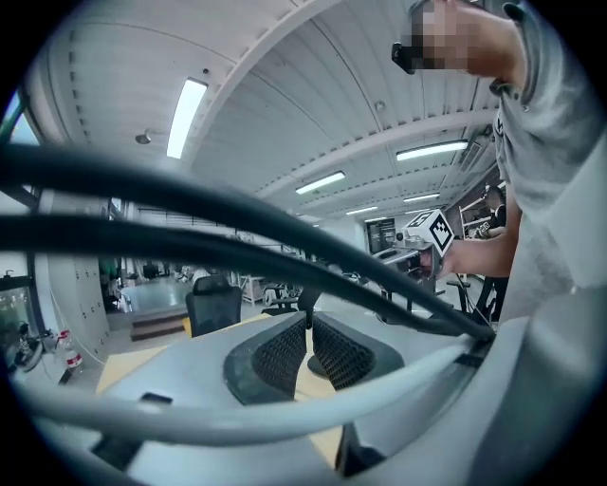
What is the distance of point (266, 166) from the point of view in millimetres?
2590

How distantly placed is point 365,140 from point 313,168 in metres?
1.082

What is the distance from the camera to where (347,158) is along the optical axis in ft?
7.372

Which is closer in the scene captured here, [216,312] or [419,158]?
[216,312]

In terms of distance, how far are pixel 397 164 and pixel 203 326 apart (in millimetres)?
4169

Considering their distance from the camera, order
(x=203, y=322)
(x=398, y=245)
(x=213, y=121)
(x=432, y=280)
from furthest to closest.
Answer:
1. (x=213, y=121)
2. (x=203, y=322)
3. (x=398, y=245)
4. (x=432, y=280)

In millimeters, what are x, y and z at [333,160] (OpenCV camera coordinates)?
(497, -1454, 2333)

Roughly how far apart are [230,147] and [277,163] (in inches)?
36.06

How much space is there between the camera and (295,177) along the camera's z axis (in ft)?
9.573

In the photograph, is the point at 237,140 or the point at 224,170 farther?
the point at 224,170

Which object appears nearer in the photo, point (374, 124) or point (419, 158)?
point (374, 124)

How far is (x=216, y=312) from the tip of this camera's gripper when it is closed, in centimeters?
136.2

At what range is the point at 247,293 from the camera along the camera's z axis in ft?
10.293

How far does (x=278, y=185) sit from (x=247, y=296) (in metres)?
2.745

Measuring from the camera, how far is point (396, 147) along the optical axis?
2.065 m

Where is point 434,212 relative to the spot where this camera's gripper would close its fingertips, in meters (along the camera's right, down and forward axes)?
(0.233, -0.110, 0.101)

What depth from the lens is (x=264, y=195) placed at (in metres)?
3.664

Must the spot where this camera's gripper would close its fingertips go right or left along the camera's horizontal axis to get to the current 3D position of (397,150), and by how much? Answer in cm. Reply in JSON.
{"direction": "right", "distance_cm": 172.6}

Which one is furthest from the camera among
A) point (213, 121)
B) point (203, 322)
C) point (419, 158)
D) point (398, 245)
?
point (419, 158)

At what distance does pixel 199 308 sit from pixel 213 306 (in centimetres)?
12.8

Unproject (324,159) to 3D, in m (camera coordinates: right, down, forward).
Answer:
(0.357, -1.523, 2.423)

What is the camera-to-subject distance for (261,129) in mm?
1633

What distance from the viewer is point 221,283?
1185mm

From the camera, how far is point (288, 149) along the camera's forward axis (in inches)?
84.60

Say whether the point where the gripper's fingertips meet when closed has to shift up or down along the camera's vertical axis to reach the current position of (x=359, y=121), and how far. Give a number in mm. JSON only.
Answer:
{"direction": "up", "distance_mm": 1730}

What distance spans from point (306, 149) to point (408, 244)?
2525 mm

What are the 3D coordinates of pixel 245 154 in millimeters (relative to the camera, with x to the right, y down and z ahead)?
(-1029, -1504, 2116)
